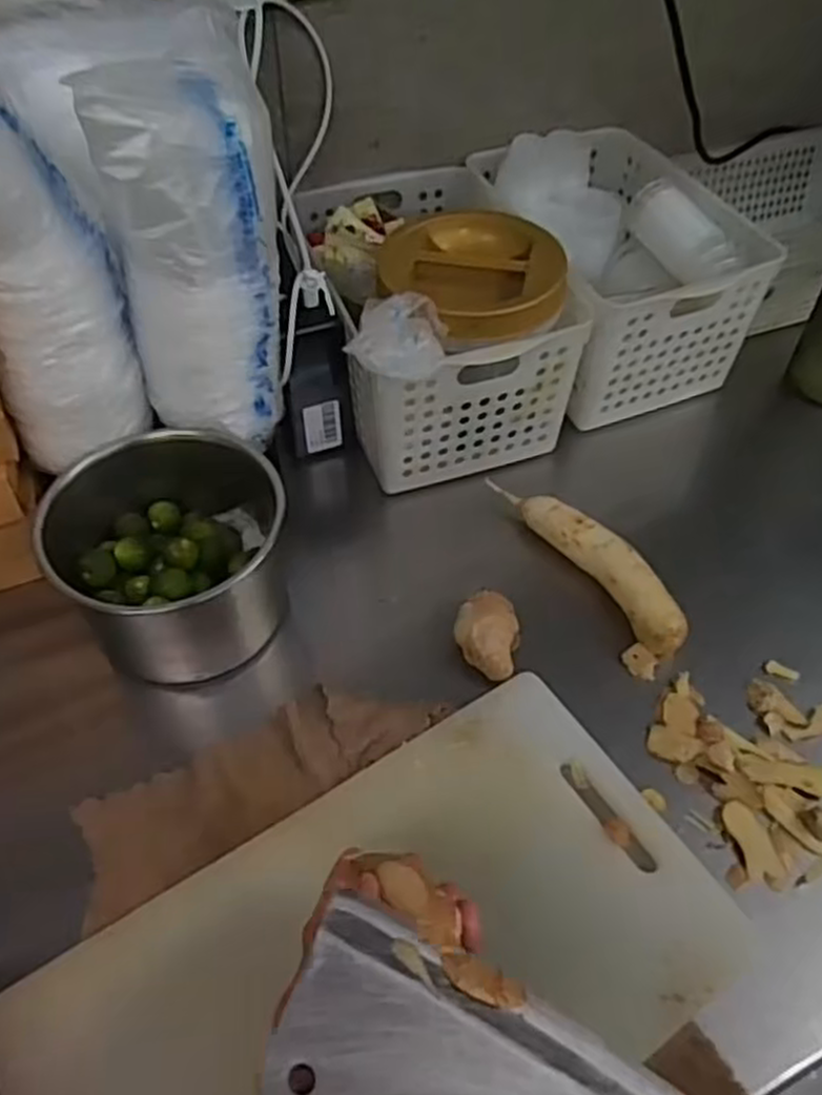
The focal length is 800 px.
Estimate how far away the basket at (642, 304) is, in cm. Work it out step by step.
Edge pixels: (608, 127), (608, 426)
True size ≈ 27.4 cm
Apparent size = 426 - 127 = 299 px
Depth = focal length * true size / apparent size = 800 * 27.4 / 299 = 73.3 cm
